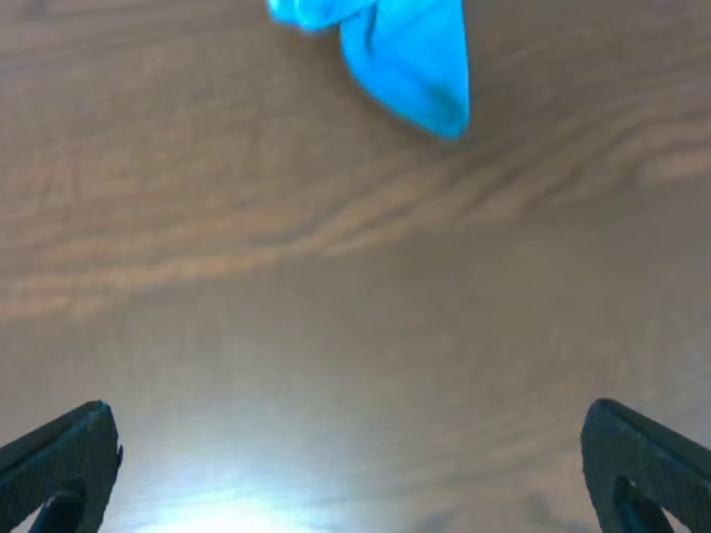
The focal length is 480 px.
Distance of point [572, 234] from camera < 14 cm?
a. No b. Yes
a.
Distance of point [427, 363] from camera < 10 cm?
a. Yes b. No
b.
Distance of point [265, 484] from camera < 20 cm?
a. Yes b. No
b.
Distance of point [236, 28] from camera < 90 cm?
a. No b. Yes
b.
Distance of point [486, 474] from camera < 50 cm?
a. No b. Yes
b.
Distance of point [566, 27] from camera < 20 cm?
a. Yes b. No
b.
